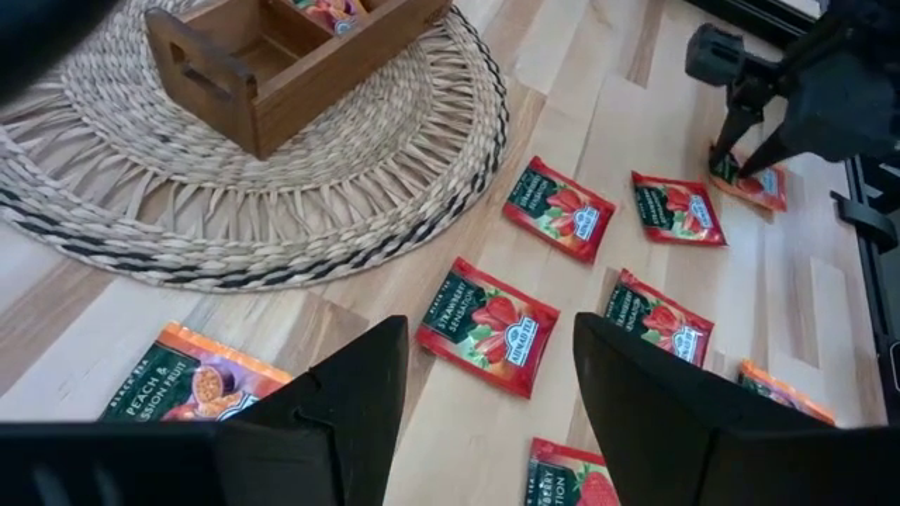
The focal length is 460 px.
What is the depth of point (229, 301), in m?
0.250
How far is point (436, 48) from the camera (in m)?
0.393
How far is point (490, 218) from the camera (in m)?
0.323
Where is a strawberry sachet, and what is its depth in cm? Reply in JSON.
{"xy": [485, 329], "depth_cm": 27.7}
